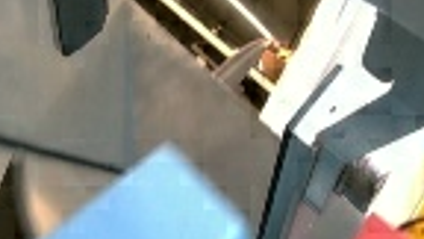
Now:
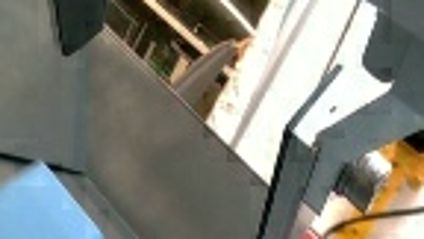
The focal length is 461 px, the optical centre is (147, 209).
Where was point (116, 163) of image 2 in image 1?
hidden
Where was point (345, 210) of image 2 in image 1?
[410, 209]
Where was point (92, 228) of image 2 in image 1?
[234, 221]
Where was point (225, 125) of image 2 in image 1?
[279, 121]
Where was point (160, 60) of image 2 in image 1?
hidden
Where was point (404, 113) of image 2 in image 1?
on the gripper
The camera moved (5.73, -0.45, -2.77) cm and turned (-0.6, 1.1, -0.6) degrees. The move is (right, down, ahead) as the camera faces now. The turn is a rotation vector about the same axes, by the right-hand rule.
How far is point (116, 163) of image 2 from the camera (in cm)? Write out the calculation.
Same point in image 1: hidden, so can't triangulate
Depth by eye ≈ 65.4 cm
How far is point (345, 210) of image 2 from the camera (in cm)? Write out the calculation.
Same point in image 1: (410, 209)
Lens distortion: small
Without the rotation = (410, 209) rotated by (0.6, -1.1, 0.6) degrees = (398, 207)
Disparity in x = 398 − 345 = 53 px
Pixels from centre = 398 − 147 = 251 px
Depth = (focal length × move right − pixels from centre × move ahead) ÷ disparity = (461 × 5.73 − 251 × (-2.77)) ÷ 53 = (2641.53 − (-695.27)) ÷ 53 = 3336.8 ÷ 53 = 63.0 cm
